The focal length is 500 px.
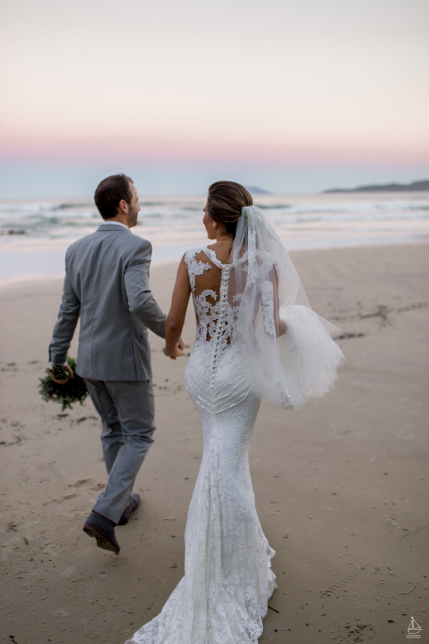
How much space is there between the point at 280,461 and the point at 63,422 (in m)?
2.07

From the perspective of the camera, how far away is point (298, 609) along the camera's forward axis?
255 centimetres

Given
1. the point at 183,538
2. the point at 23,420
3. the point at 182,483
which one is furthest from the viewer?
the point at 23,420

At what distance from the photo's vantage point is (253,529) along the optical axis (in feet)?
8.23

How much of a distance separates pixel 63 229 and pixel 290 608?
22107 mm

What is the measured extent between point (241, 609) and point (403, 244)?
16.3 metres

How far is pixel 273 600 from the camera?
8.61 feet

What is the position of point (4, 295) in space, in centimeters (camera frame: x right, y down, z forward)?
(-393, -49, 928)

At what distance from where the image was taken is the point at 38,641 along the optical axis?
7.85ft

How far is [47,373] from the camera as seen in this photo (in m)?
3.34

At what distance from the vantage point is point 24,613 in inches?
101

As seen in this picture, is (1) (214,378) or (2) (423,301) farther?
(2) (423,301)

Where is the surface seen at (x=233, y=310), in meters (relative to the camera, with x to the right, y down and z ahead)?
(0.09, -0.06, 2.51)

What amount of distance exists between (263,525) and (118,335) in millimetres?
1552

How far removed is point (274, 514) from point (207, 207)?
207 centimetres

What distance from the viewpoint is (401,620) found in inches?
97.3

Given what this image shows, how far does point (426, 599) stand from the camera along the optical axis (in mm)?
2582

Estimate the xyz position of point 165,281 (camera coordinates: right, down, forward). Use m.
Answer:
(-1.05, -0.86, 10.60)

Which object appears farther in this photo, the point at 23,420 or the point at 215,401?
the point at 23,420

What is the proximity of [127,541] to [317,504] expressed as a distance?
1.29 m

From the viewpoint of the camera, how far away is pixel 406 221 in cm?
2833

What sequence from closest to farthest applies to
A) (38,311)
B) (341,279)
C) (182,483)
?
(182,483), (38,311), (341,279)

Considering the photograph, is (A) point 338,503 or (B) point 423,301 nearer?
(A) point 338,503
